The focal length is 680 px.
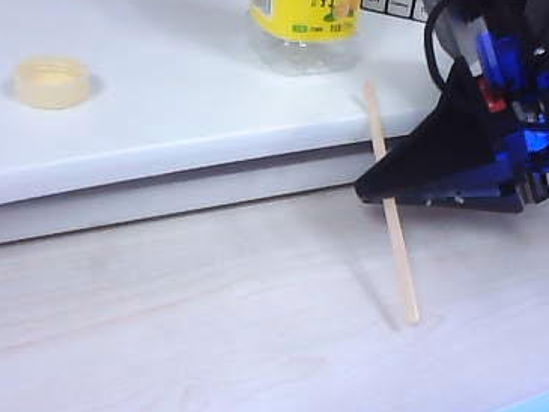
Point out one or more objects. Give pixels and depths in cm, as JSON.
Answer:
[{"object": "stick", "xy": [390, 214], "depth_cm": 35.3}]

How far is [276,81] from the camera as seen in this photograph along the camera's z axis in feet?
1.276

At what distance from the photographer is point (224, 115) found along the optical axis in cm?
35.6

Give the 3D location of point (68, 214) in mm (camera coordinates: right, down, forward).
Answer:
(-96, 4, 341)

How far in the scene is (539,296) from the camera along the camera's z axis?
0.343 m

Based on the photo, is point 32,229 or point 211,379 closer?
point 211,379

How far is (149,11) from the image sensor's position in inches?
17.62

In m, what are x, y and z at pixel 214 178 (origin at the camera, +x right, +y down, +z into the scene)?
(-0.031, -0.014, 0.361)

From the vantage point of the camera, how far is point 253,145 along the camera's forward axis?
0.350 m

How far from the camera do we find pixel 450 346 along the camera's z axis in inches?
12.30

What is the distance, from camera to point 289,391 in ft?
0.945

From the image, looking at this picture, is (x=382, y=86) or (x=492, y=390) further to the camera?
(x=382, y=86)

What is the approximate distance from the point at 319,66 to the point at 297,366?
183mm

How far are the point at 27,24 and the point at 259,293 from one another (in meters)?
0.213

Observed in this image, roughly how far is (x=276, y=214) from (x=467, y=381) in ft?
0.460

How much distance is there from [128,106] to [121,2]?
13.1cm

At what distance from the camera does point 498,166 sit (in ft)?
1.019

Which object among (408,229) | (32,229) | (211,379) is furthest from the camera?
(408,229)
